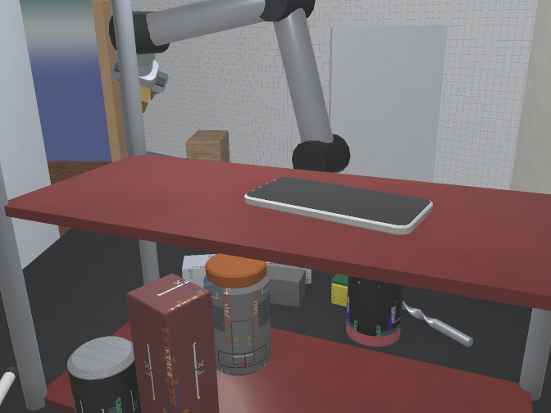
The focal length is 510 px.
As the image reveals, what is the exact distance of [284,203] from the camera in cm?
43.7

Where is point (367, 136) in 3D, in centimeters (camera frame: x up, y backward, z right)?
(29.6, -214.8, 39.1)

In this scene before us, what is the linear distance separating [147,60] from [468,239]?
66.6cm

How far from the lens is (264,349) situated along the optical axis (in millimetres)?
566

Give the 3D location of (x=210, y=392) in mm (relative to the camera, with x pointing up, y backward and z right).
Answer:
(-142, -388, -50)

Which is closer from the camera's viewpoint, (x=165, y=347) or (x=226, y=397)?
(x=165, y=347)

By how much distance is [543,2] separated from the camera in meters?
2.141

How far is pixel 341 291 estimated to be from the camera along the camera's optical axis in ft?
2.336

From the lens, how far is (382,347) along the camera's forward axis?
0.627 meters

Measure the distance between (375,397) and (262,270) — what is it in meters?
0.177

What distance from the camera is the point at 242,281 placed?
0.525 metres

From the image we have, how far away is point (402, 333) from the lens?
65.6 centimetres

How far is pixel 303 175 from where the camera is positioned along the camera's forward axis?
21.44 inches

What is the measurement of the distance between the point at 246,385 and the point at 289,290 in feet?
0.616

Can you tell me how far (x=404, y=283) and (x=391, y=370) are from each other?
27.5cm

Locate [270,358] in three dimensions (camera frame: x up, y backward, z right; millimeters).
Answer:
(-175, -584, -6)

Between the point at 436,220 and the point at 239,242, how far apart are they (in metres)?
0.164

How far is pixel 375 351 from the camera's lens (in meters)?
0.603

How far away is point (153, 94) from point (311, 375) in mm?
676
